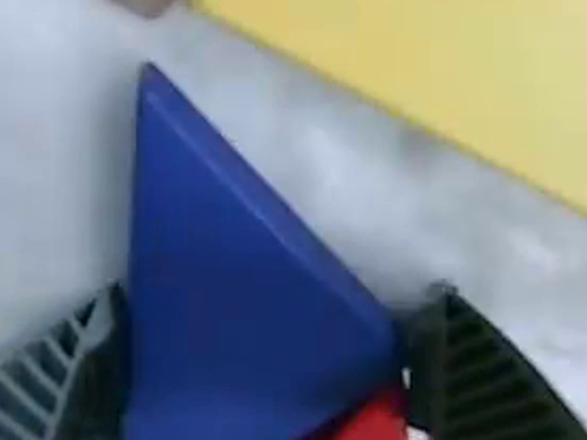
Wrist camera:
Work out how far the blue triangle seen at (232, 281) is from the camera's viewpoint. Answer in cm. Roughly 11.2 cm from the viewpoint.
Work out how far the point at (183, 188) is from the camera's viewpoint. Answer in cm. Roughly 10.5 cm from the viewpoint.
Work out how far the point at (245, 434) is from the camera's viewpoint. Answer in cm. Roughly 12.5 cm from the viewpoint.
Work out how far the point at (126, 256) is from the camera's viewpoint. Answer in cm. Roughly 11.4 cm from the viewpoint.
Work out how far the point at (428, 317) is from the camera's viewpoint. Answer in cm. Roughly 12.0 cm from the viewpoint.
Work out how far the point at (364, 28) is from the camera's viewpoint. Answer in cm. Roughly 9.4 cm from the viewpoint.
